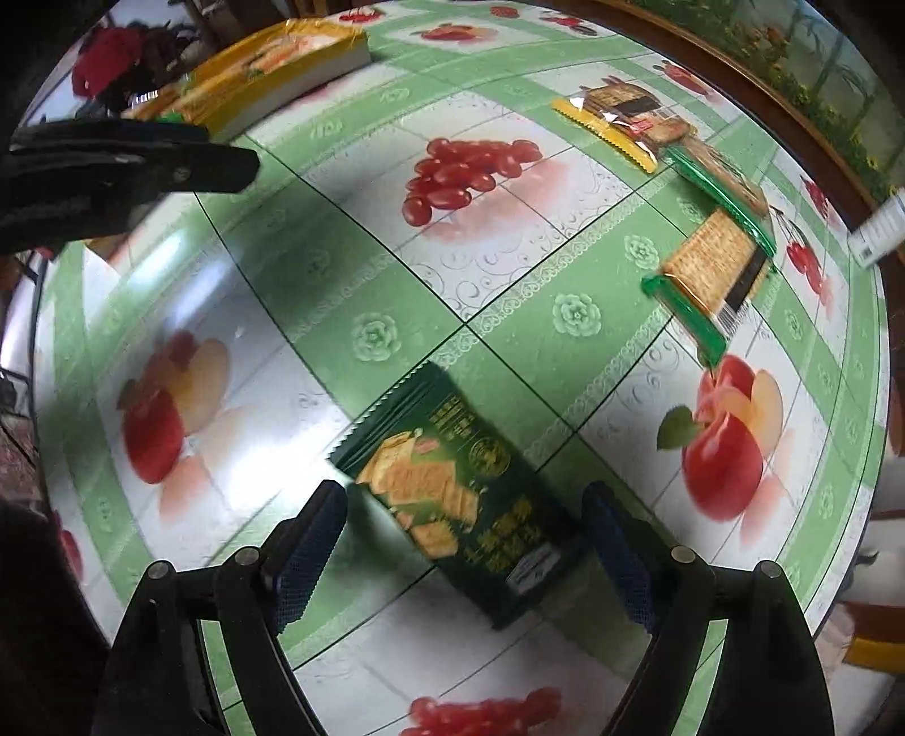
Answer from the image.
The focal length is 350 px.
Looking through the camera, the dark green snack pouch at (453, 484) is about 12 cm away.
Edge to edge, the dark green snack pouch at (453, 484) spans 5 cm.
